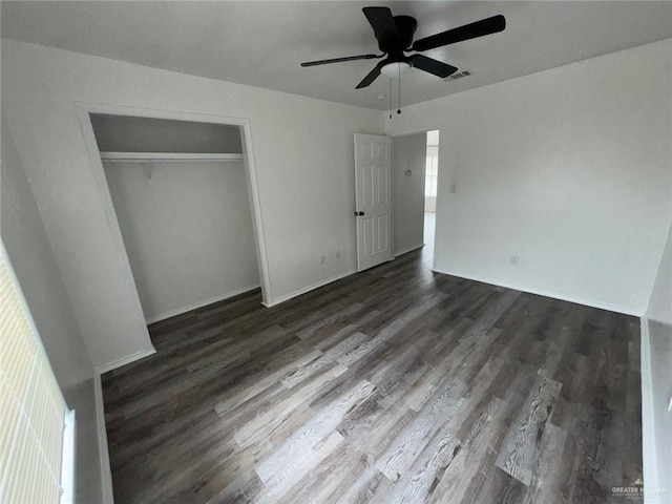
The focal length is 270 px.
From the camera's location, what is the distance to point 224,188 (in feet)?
11.5

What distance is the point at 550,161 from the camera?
304 cm

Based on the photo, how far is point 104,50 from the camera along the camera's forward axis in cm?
202

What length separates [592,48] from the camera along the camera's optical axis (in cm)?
241

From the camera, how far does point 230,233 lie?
3.69m

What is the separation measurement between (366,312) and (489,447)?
1.70 m

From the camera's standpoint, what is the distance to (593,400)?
184 cm

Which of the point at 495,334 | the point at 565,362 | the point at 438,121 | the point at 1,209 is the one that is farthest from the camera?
the point at 438,121

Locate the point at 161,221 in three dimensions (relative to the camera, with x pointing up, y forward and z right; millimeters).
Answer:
(353, 3123, -1991)

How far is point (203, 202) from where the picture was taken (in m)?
3.39

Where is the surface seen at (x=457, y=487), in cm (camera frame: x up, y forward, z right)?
(-120, 140, 62)

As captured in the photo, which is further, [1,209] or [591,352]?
[591,352]

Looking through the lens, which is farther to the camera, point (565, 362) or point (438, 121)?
point (438, 121)

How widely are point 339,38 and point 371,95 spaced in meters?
1.56

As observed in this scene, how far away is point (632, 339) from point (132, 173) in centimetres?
505

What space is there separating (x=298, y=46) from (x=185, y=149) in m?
1.87

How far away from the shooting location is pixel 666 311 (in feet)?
6.50

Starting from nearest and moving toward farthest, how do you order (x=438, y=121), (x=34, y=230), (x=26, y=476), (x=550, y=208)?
(x=26, y=476), (x=34, y=230), (x=550, y=208), (x=438, y=121)

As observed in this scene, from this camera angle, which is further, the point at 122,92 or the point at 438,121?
the point at 438,121

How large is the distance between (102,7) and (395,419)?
3.04 metres

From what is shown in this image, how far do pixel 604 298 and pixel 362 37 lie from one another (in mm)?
3544

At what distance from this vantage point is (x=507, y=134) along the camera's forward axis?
129 inches

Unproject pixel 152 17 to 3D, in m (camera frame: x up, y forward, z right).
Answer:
(1.45, 1.69, -1.13)
